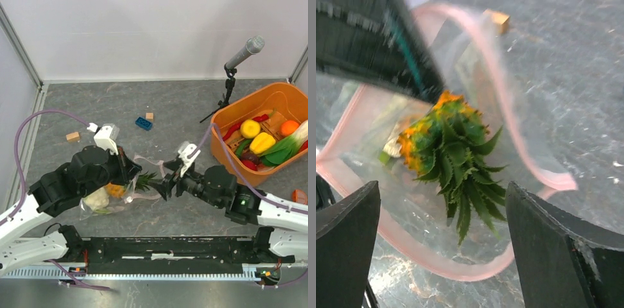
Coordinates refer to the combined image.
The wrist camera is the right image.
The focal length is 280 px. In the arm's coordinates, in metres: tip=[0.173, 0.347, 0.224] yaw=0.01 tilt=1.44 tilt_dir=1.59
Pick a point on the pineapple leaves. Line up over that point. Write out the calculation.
Pineapple leaves: at (455, 158)
Going straight down, the gripper lands at: (463, 262)
Error right in the picture ≈ 0.002 m
Error up in the picture ≈ 0.064 m
Picture right, in the arm's axes = (cos(yaw), sin(yaw)) = (cos(0.01), sin(0.01)) = (1.000, 0.010)
Picture up, in the arm's axes = (-sin(yaw), cos(yaw)) = (-0.010, 1.000)
Move = error right · picture right + error up · picture up = 0.002 · (1.000, 0.010) + 0.064 · (-0.010, 1.000) = (0.001, 0.064) m
New position = tip + move = (0.173, 0.347) + (0.001, 0.064) = (0.174, 0.411) m
Length of the move = √(0.001² + 0.064²) = 0.064 m
Already lined up (within 0.02 m)? 0.064 ≥ 0.02, so no
